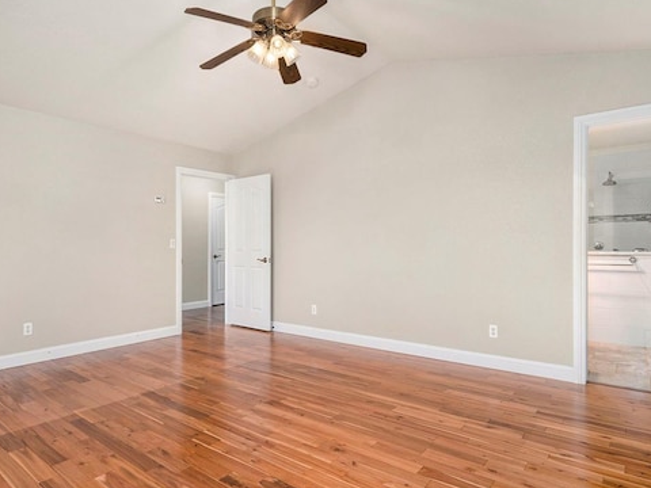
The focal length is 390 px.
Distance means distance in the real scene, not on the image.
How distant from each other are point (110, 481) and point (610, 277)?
5579mm

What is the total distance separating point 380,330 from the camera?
15.2 feet

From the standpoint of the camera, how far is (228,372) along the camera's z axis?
3.70 meters

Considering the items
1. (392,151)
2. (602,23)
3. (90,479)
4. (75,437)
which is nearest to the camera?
(90,479)

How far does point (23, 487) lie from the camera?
72.5 inches

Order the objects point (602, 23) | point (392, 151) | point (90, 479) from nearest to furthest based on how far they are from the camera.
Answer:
point (90, 479)
point (602, 23)
point (392, 151)

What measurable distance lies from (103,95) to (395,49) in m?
3.01

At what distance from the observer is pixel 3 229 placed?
3.64 m

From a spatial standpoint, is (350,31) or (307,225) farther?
(307,225)

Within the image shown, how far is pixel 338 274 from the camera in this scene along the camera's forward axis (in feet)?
16.4

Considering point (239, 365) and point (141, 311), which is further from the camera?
point (141, 311)

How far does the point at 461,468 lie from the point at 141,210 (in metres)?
4.41

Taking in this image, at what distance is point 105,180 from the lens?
4.47 m

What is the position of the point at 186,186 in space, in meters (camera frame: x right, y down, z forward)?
(-2.66, -1.09, 7.28)

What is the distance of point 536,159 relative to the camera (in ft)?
12.4

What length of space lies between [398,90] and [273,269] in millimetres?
2828

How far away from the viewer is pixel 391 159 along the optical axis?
4.58m

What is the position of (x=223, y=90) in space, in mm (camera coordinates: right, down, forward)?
(-1152, -1709, 4307)

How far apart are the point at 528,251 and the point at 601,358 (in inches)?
64.0

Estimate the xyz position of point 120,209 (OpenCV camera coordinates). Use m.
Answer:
(-2.53, -0.42, 4.62)

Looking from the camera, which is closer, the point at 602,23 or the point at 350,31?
the point at 602,23

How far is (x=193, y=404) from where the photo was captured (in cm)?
291

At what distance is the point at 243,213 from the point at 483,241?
3.34 meters
